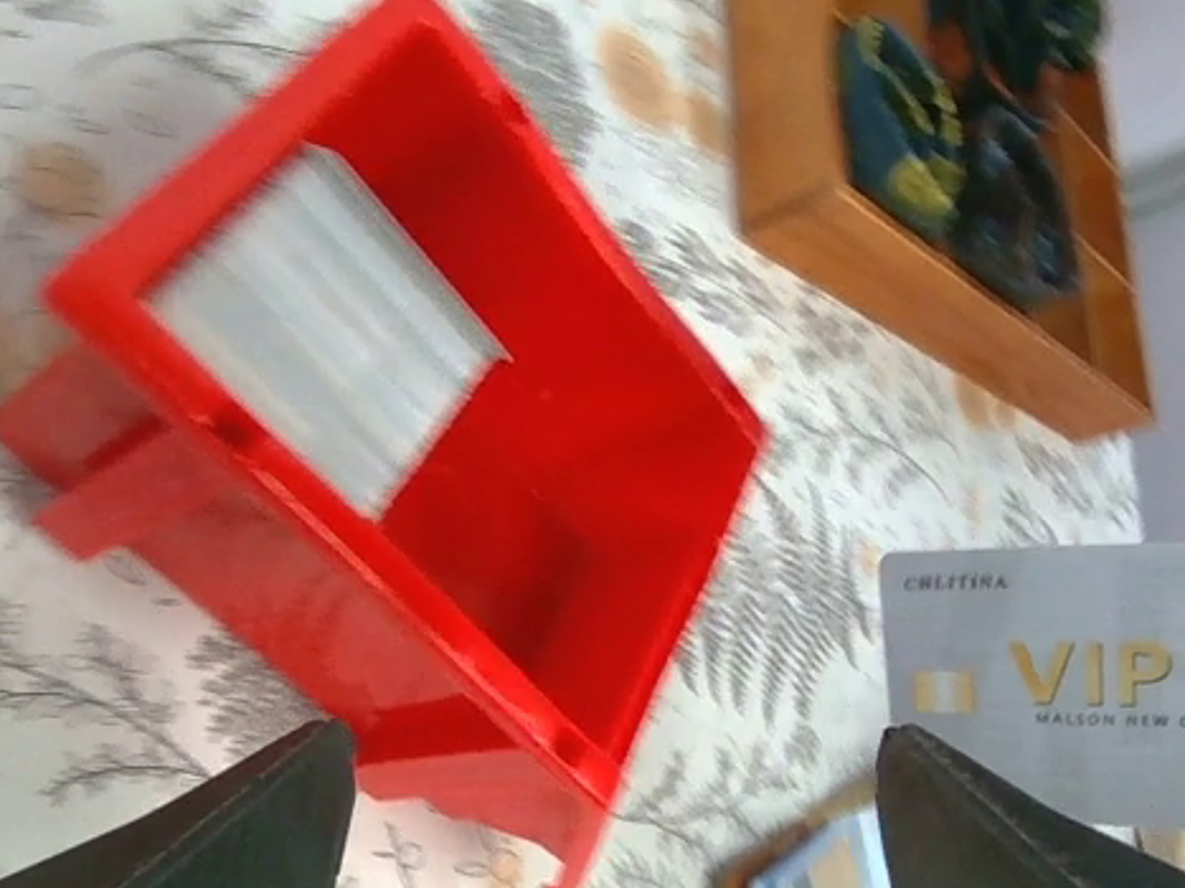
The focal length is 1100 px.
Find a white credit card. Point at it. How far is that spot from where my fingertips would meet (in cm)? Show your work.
Where the fingertips would meet: at (616, 740), depth: about 14.9 cm
White credit card: at (1130, 668), depth: about 17.8 cm
Ahead = object depth - fingertip depth = 17.8 - 14.9 = 2.9 cm
Right of the fingertips: about 8.4 cm
Down from the fingertips: about -0.8 cm
Straight-line distance = sqrt(ahead^2 + right^2 + down^2) = sqrt(2.9^2 + 8.4^2 + (-0.8)^2) = 8.9 cm
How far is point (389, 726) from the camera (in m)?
0.26
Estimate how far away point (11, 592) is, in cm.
22.3
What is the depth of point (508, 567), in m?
0.32
